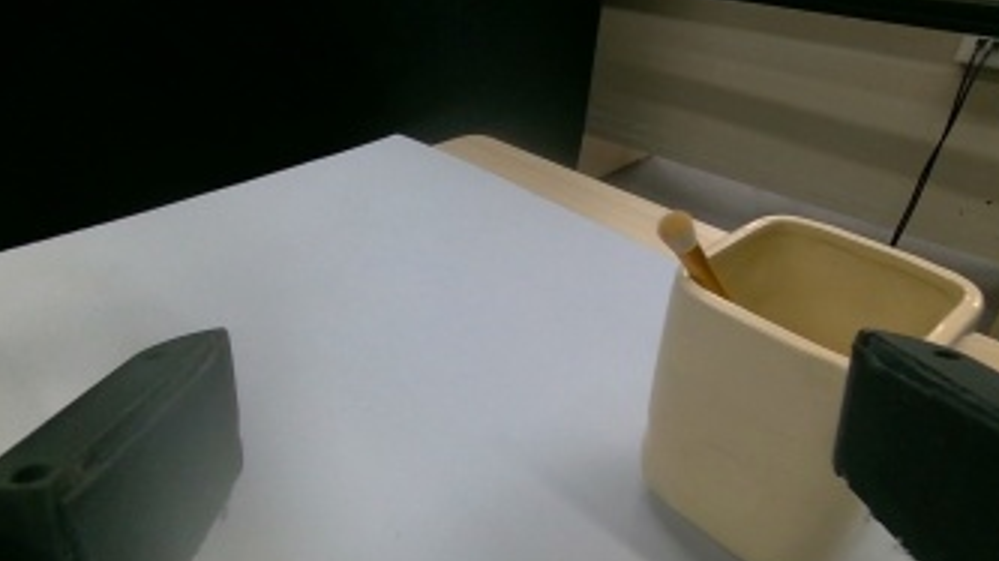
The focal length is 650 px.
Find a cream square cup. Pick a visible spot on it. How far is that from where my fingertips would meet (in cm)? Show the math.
Where the fingertips would meet: at (530, 347), depth: about 11.2 cm
Cream square cup: at (751, 358), depth: about 20.9 cm
Forward = object depth - fingertip depth = 20.9 - 11.2 = 9.7 cm
Right of the fingertips: about 7.9 cm
Down from the fingertips: about 0.9 cm
Straight-line distance = sqrt(forward^2 + right^2 + down^2) = sqrt(9.7^2 + 7.9^2 + 0.9^2) = 12.5 cm
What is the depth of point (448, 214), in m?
0.51
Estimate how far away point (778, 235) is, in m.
0.26
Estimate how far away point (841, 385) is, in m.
0.19
